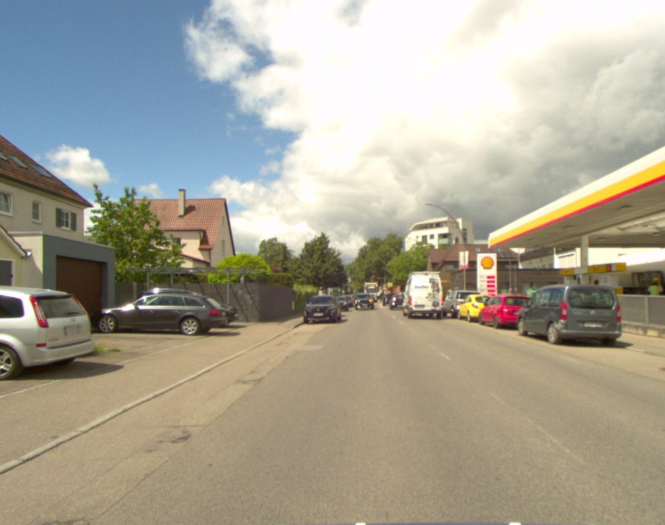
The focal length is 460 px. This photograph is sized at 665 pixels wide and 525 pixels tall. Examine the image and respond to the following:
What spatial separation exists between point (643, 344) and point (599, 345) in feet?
4.72

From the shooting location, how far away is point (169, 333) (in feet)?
57.4

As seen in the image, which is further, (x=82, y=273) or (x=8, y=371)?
(x=82, y=273)

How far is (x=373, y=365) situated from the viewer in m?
10.3

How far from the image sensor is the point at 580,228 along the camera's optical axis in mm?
25110

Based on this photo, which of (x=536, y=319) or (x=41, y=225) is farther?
(x=41, y=225)

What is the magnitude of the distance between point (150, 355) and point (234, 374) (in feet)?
11.2

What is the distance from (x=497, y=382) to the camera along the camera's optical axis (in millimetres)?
7979

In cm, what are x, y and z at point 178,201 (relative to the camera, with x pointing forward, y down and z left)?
(4523, -558, 1450)

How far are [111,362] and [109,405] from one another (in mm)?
3977

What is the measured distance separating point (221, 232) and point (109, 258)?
80.3 feet

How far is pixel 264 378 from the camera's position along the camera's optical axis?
916 cm

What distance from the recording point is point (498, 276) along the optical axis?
134 ft

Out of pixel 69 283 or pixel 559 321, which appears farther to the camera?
pixel 69 283

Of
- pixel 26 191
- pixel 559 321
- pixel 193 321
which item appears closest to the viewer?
pixel 559 321

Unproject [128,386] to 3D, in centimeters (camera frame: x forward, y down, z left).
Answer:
(847, 229, 370)

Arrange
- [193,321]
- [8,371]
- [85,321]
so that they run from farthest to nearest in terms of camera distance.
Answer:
[193,321], [85,321], [8,371]

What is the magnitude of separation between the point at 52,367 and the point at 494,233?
30.6 metres

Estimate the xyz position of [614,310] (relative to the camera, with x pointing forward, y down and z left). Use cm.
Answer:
(1198, 134, -776)

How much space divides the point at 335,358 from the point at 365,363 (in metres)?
1.20

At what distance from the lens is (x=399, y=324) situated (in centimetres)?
2258

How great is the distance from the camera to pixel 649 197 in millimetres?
16996

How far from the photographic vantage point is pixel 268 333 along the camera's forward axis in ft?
61.5
